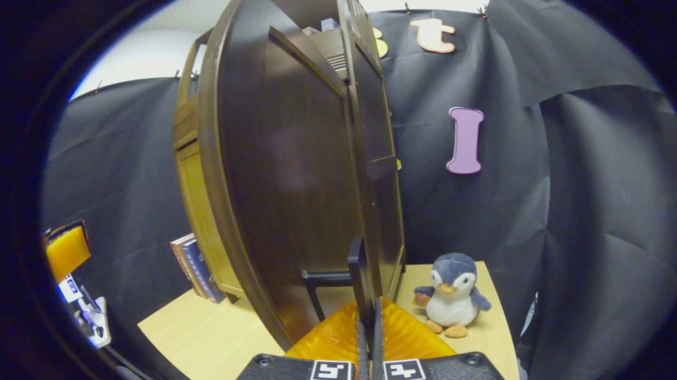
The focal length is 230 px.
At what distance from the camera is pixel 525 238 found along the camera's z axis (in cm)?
62.8

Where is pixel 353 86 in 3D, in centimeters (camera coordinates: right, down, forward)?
(1.8, -18.8, 31.5)

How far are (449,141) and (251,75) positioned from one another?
79.4 centimetres

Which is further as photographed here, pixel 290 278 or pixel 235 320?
pixel 235 320

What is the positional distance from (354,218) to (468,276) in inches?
10.23

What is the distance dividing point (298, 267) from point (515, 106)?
975 mm

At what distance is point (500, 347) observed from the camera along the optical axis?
0.24m

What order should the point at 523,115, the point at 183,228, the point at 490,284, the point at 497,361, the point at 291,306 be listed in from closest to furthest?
the point at 291,306, the point at 497,361, the point at 490,284, the point at 523,115, the point at 183,228

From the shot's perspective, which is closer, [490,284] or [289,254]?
[289,254]

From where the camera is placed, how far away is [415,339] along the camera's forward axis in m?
0.07

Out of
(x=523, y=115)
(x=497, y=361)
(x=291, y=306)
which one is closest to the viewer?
(x=291, y=306)

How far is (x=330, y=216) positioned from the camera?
0.22 meters

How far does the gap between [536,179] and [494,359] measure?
0.76m

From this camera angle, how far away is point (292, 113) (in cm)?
16.3

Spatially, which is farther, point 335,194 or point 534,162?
point 534,162

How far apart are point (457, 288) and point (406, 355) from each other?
14.27 inches

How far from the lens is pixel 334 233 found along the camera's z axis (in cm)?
22.2

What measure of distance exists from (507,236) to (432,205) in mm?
371

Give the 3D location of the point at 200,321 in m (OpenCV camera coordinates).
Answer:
(-0.507, 0.481, 0.513)

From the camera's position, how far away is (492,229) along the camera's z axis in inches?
28.10

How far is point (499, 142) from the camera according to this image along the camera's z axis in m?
0.66

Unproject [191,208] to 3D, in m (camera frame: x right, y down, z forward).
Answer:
(-0.443, 0.046, 0.546)

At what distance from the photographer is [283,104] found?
150mm
